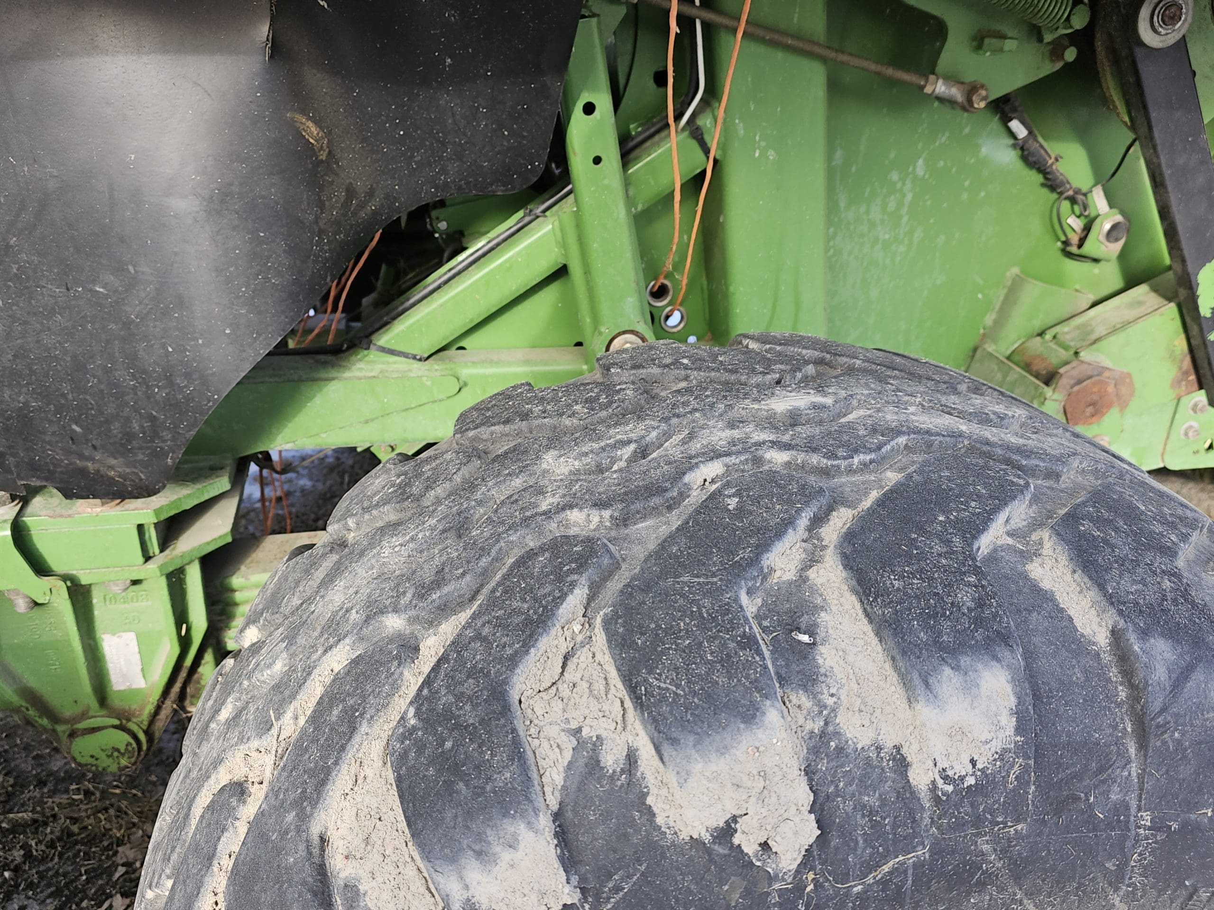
### Can the hand, opened 0.2 metres, get around the green metal bracket at (600, 208)? Format: JSON
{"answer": true}

### How much distance separates the camera from the green metal bracket at (600, 208)? Give it in m. Format: JSON
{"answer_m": 1.40}

### So how long's the green metal bracket at (600, 208)? Give it in m. Format: JSON
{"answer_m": 0.35}

